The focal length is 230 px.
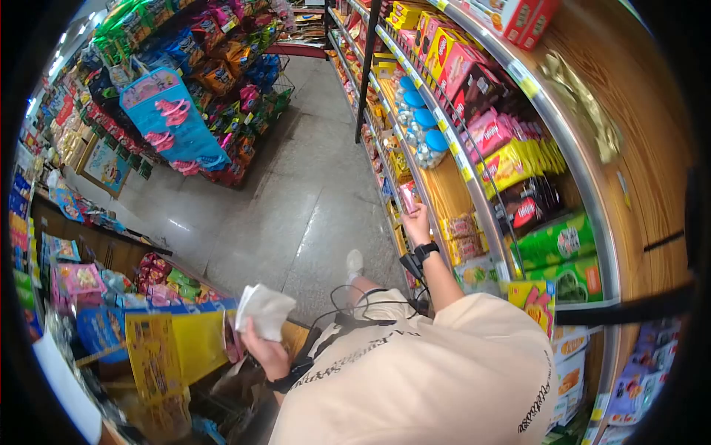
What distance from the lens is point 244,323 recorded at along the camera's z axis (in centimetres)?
34.2

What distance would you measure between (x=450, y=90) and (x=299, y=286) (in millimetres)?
1316

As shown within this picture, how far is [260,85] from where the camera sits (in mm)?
1280

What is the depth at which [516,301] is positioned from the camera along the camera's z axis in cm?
38.9

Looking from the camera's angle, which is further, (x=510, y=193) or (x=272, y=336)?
(x=510, y=193)

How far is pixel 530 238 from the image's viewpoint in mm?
403

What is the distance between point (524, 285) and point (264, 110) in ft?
6.332

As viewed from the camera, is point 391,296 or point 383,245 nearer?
point 391,296

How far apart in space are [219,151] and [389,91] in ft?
2.878

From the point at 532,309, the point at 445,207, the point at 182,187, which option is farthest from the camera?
the point at 182,187

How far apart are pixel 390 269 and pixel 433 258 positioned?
1.000 metres

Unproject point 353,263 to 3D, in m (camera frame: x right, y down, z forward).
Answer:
(-0.018, 0.254, 1.322)

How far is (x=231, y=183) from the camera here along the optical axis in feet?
4.472

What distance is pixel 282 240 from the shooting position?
1443 millimetres

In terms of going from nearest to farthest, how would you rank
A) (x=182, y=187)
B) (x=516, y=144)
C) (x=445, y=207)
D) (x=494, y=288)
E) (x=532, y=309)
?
(x=532, y=309) → (x=516, y=144) → (x=494, y=288) → (x=445, y=207) → (x=182, y=187)

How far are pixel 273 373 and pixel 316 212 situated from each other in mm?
1230

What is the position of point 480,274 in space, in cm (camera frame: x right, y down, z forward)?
(40.0, 17.6, 64.5)

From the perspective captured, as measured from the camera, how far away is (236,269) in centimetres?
135.4

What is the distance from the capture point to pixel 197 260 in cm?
133.4

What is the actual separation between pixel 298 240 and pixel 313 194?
0.335 metres

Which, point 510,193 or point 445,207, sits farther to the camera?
point 445,207

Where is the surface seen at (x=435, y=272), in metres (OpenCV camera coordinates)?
(0.167, 0.113, 0.455)

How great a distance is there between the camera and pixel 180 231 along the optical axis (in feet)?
4.564
